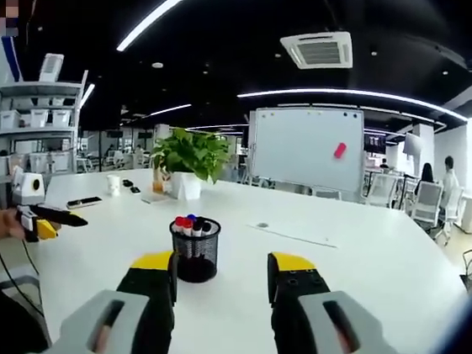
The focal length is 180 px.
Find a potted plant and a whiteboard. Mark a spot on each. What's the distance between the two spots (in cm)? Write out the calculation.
Potted plant: at (194, 157), depth ≈ 73.2 cm
Whiteboard: at (297, 139), depth ≈ 122.9 cm
Offset across the image ≈ 73.8 cm
Depth offset = 122.9 - 73.2 = 49.7 cm
Distance = √(offset across the image² + depth offset²) = √(73.8² + 49.7²) = 89.0 cm
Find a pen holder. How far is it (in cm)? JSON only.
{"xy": [198, 250], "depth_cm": 26.6}
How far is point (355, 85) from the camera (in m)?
2.42
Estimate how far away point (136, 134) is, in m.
5.28
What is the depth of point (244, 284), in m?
0.27
